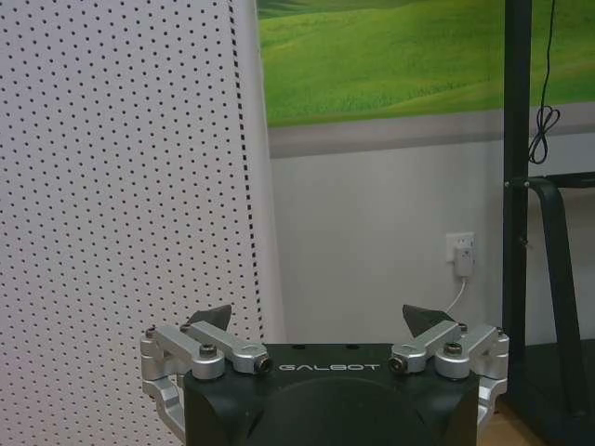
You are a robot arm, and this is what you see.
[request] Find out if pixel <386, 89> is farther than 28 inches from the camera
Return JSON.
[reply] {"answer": true}
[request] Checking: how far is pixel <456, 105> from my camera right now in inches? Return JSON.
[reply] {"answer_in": 39}
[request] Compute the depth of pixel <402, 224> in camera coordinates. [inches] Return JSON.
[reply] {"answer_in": 41}
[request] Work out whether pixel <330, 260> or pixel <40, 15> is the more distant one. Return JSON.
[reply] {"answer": "pixel <330, 260>"}
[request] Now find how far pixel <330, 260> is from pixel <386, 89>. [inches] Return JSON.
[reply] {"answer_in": 20}
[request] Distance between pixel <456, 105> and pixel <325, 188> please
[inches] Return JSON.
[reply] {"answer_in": 17}
